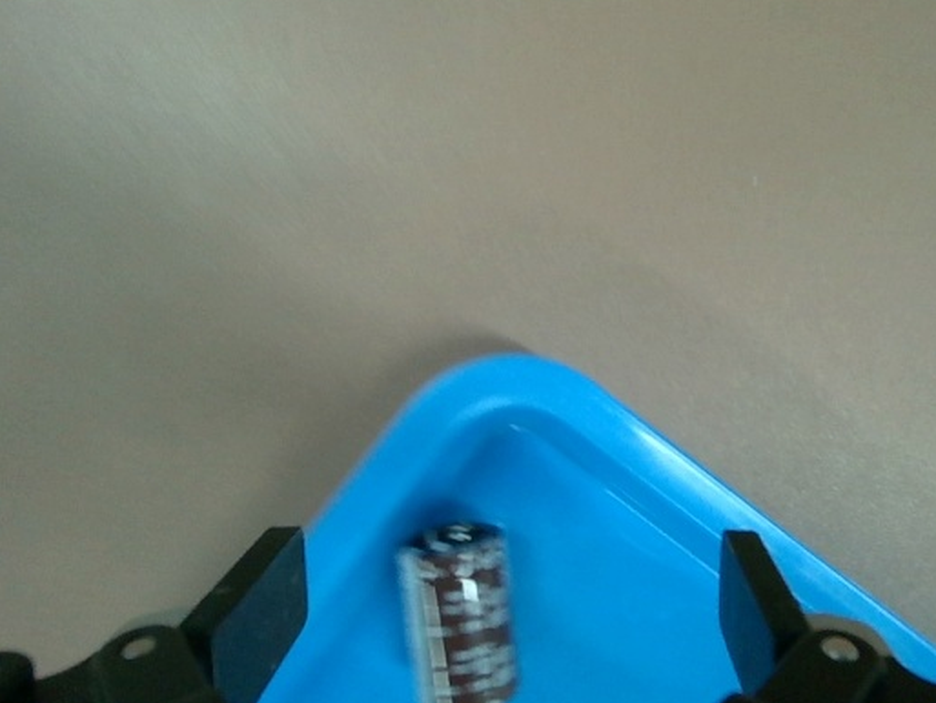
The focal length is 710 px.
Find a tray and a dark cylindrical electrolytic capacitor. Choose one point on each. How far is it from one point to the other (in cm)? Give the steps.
Tray: at (570, 458), depth ≈ 22.0 cm
Dark cylindrical electrolytic capacitor: at (461, 621), depth ≈ 19.1 cm
Difference across the image ≈ 4.9 cm
Depth difference = 22.0 - 19.1 = 2.9 cm
Distance = sqrt(difference across the image^2 + depth difference^2) = sqrt(4.9^2 + 2.9^2) = 5.7 cm
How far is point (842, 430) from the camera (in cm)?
23.1
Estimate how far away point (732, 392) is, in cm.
22.8
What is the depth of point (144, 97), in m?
0.22
